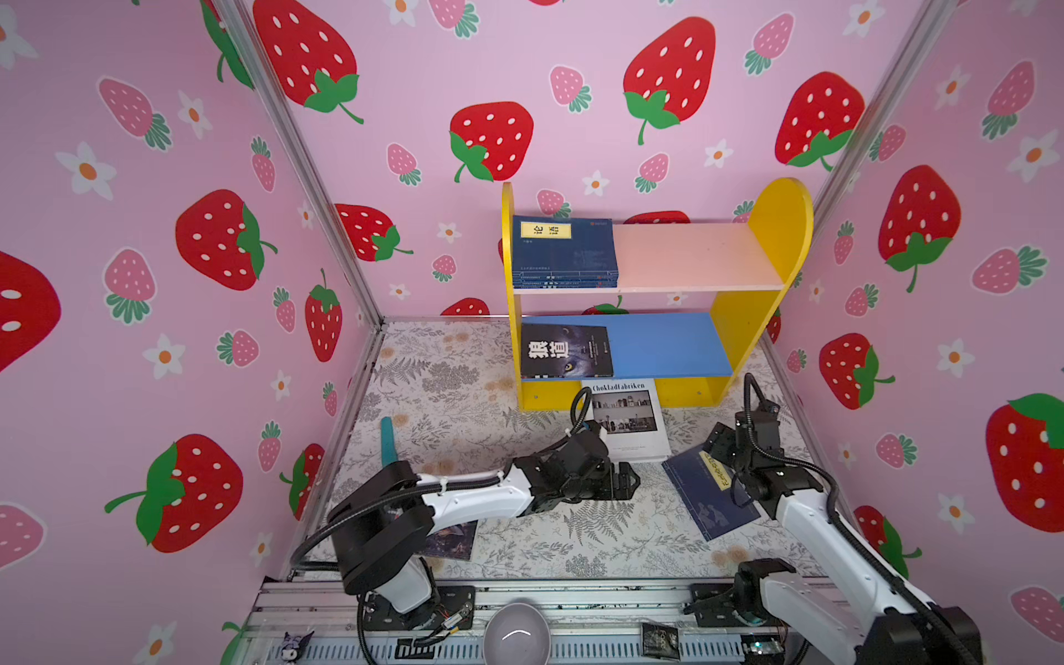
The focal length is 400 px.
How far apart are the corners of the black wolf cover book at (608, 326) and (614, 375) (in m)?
0.14
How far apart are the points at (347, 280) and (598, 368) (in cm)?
74.2
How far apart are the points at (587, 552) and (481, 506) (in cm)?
38.8
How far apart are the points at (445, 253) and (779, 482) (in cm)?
93.5
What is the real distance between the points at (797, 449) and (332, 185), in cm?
127.3
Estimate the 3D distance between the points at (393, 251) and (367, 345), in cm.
31.8
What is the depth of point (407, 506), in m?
0.48
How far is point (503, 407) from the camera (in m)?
1.05
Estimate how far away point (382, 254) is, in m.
1.10
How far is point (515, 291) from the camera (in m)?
0.72
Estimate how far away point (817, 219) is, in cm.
99.3
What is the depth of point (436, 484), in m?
0.48
